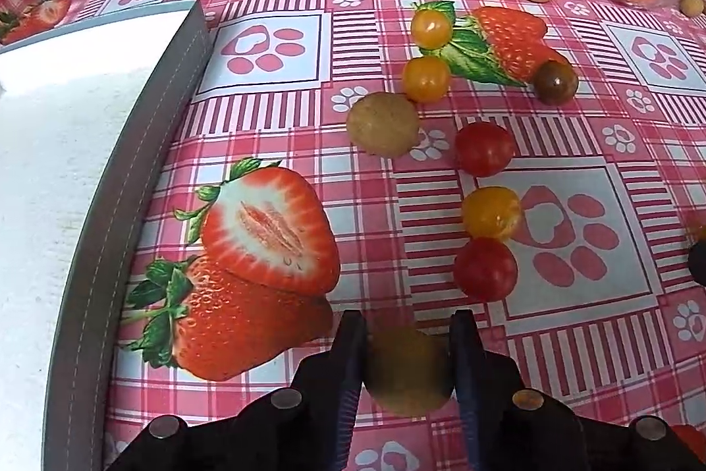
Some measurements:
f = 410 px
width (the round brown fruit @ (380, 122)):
0.027 meters.
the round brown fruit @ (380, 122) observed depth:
0.148 meters.
